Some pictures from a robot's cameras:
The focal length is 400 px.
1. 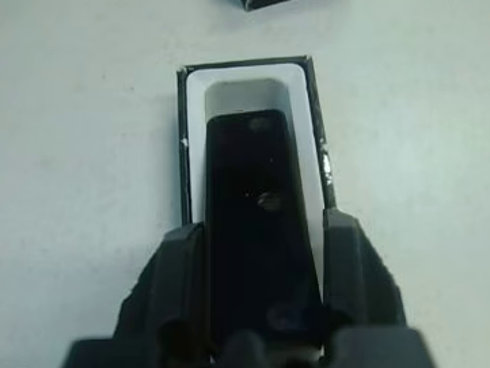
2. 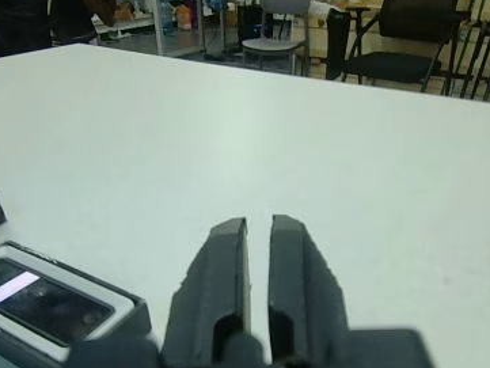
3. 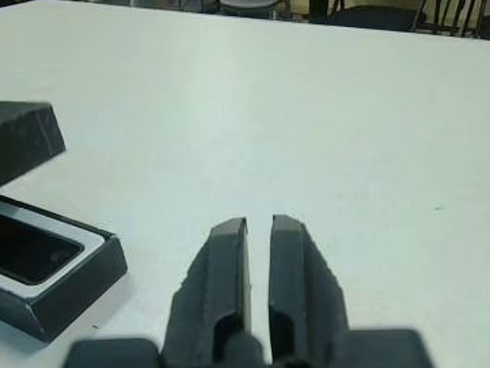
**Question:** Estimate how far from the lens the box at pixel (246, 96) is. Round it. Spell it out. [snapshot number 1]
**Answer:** fifteen centimetres

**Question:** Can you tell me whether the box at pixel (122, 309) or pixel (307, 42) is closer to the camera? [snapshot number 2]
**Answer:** the box at pixel (122, 309)

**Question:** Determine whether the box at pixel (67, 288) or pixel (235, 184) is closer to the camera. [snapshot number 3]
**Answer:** the box at pixel (67, 288)

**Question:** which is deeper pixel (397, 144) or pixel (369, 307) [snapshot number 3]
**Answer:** pixel (397, 144)

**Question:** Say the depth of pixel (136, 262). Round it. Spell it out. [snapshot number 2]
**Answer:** twenty-five centimetres

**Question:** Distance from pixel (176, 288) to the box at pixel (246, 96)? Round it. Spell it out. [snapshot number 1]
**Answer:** nine centimetres

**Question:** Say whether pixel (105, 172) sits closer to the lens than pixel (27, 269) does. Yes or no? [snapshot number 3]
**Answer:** no

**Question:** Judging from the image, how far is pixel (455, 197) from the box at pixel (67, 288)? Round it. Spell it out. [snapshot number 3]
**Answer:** twenty-two centimetres

